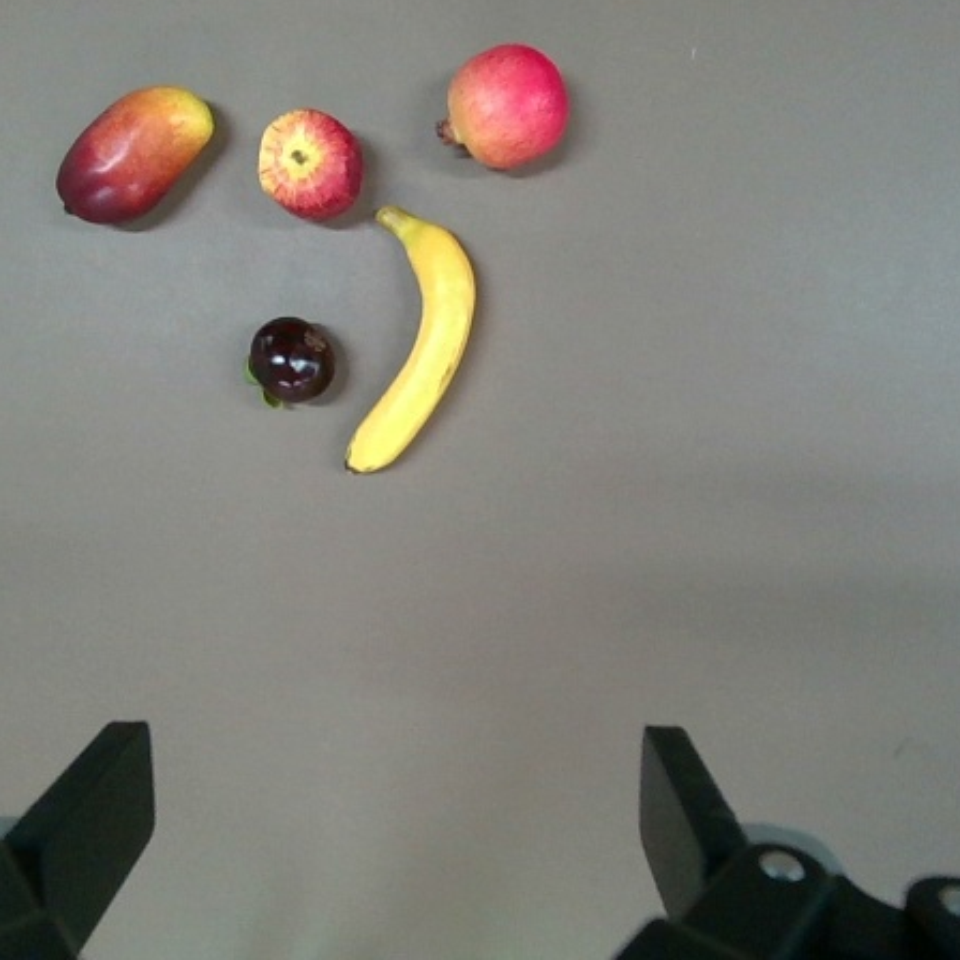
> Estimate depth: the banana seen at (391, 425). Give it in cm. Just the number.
59
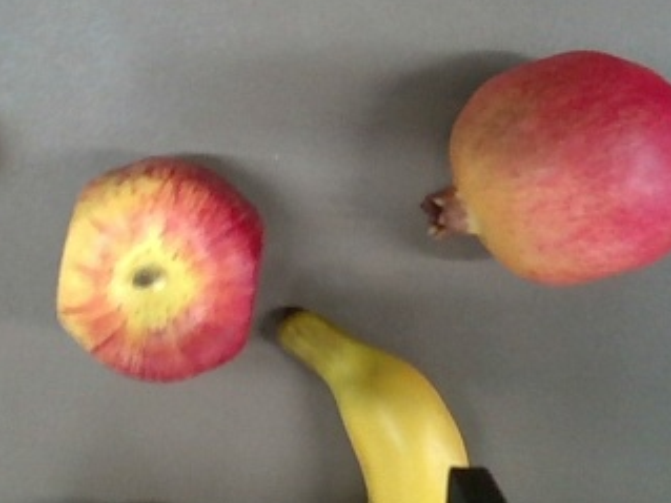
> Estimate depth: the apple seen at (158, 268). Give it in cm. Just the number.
25
